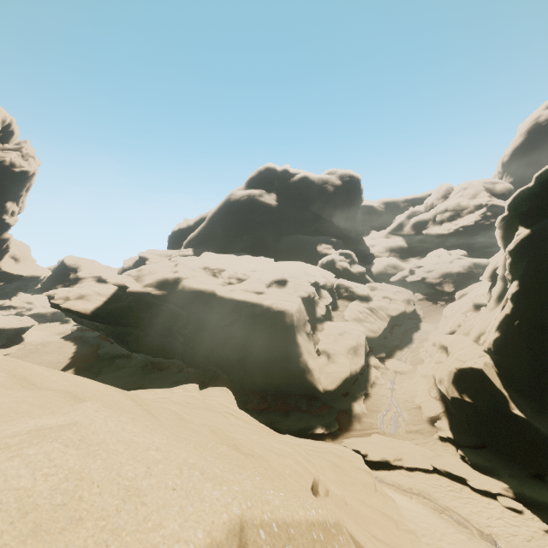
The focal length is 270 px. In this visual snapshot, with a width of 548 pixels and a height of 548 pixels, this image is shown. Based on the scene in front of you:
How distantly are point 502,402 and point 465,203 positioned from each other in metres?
69.1

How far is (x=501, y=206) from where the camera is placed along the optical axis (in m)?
61.7

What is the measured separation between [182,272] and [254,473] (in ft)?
111

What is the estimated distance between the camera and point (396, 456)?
18.2m

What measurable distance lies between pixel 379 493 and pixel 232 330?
65.7 feet

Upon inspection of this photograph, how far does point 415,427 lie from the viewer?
21.3 metres

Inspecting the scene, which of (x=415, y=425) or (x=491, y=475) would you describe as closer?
(x=491, y=475)

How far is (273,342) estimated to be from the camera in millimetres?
26109

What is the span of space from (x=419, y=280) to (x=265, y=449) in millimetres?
54806

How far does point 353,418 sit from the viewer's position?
22.5m

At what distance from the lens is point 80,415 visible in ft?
2.25

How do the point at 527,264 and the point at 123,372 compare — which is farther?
the point at 123,372

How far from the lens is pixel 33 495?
416 mm

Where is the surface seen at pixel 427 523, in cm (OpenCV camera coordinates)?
(701, 1138, 1249)

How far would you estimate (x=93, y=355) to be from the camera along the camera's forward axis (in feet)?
164

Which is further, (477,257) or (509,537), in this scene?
(477,257)

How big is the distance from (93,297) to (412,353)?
127 feet

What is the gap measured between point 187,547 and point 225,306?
2986 centimetres

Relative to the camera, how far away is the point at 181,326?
30.6 meters

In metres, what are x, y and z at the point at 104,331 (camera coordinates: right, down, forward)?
(-22.64, 7.74, 36.69)

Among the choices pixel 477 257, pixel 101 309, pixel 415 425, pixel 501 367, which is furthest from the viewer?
pixel 477 257

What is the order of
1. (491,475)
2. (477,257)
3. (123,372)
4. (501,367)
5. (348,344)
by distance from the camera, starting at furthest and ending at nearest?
(477,257) → (123,372) → (348,344) → (501,367) → (491,475)

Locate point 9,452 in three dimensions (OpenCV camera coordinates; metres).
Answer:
(-0.51, 0.34, 0.53)
